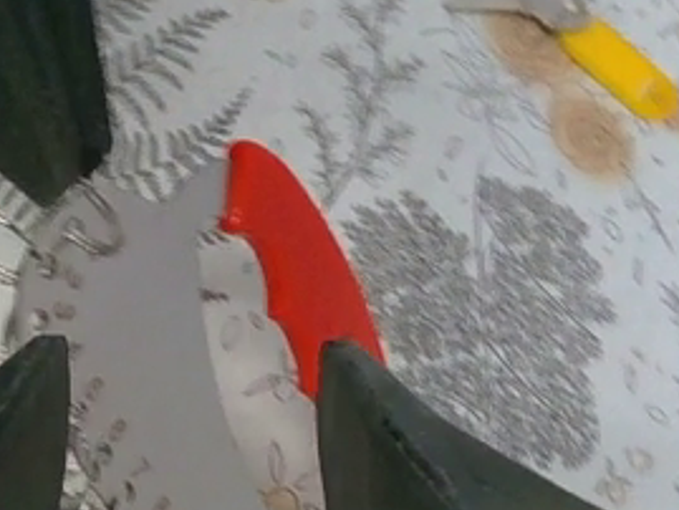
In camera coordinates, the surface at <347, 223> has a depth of 0.295m.
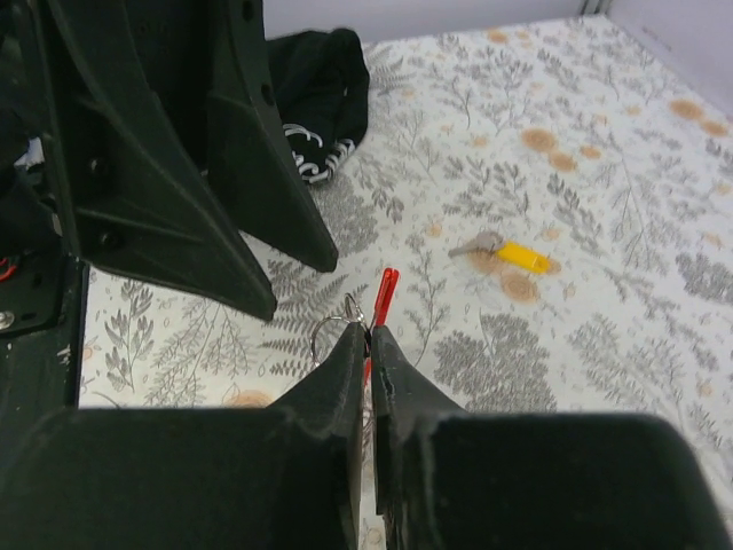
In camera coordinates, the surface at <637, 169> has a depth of 0.463m.
